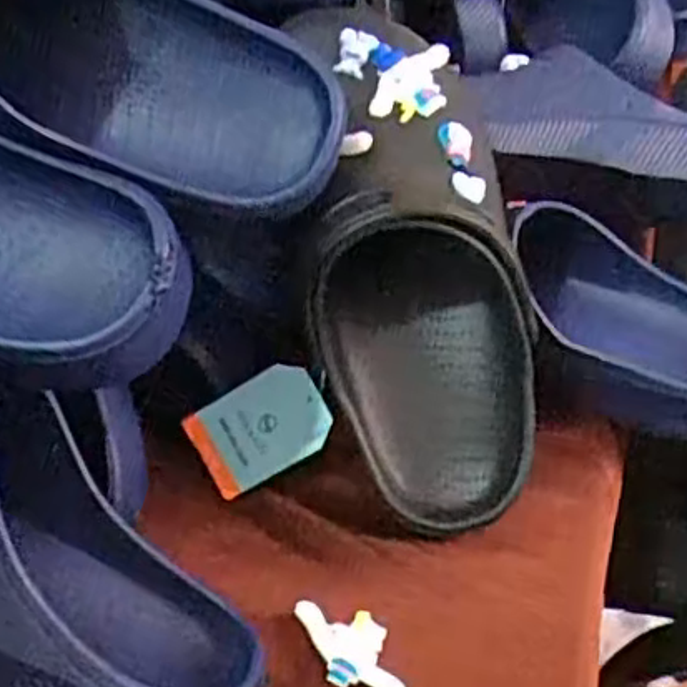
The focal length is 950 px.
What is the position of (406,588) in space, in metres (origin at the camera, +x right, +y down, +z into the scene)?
(0.031, 0.122, 0.480)

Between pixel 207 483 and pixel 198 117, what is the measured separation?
0.659 feet

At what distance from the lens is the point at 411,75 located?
1.571 feet

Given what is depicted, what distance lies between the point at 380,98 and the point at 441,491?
0.658ft

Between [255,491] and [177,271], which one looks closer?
[177,271]

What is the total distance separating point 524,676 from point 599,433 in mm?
153

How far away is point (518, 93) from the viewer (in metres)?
0.593

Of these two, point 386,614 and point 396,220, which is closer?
point 396,220

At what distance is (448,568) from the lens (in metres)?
0.485

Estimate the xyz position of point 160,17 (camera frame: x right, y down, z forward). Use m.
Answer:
(-0.081, -0.145, 0.416)

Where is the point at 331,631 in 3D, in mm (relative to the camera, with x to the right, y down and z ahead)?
(-6, 137, 456)

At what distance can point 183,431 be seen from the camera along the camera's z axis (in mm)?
523

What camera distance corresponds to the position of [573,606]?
46.4 centimetres

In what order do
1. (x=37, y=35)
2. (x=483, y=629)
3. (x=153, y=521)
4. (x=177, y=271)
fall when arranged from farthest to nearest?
(x=153, y=521)
(x=483, y=629)
(x=37, y=35)
(x=177, y=271)

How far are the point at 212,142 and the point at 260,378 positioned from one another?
5.21 inches

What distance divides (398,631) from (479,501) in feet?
0.248

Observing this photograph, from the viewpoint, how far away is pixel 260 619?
1.554ft

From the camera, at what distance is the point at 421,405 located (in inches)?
19.54

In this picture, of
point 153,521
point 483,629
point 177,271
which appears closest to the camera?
point 177,271

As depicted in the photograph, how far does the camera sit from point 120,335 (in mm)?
372

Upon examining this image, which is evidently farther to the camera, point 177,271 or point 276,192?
point 276,192

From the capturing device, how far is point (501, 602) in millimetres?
468

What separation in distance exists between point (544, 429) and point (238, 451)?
0.560ft
